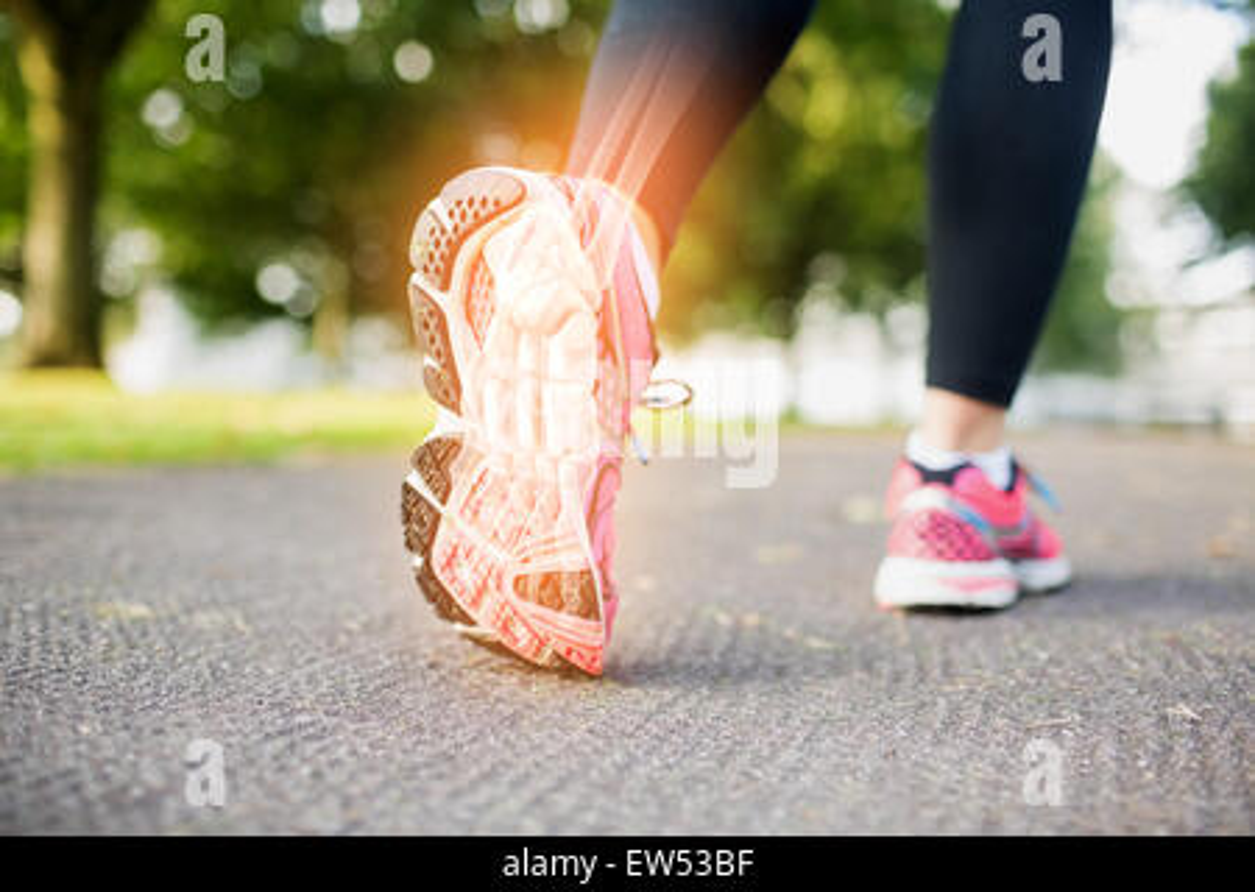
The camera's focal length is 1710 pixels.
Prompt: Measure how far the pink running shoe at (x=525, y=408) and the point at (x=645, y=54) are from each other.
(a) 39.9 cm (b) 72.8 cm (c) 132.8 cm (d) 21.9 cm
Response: (d) 21.9 cm

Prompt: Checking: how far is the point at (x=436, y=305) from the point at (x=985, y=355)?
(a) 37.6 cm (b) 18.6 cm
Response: (a) 37.6 cm

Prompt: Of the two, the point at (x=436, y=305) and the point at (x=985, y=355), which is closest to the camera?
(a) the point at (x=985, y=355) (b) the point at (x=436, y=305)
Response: (b) the point at (x=436, y=305)

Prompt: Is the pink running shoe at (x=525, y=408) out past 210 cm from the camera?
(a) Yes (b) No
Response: (b) No

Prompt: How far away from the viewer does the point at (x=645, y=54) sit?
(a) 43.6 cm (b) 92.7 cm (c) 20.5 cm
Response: (b) 92.7 cm

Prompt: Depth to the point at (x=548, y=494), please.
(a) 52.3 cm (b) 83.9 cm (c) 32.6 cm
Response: (b) 83.9 cm

